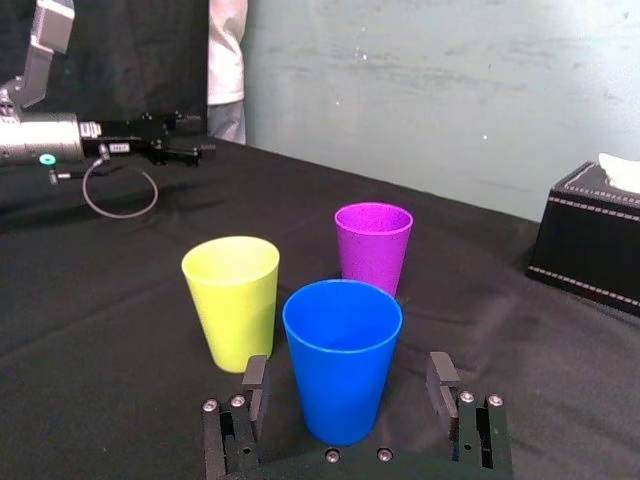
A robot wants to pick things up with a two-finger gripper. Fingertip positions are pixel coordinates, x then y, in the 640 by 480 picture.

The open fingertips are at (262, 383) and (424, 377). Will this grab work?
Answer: Yes

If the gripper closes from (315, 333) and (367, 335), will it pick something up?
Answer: No

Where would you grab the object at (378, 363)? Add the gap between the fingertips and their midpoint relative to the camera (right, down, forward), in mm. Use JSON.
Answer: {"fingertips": [[266, 349], [416, 355]], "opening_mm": 84, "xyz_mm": [9, 60, 220]}

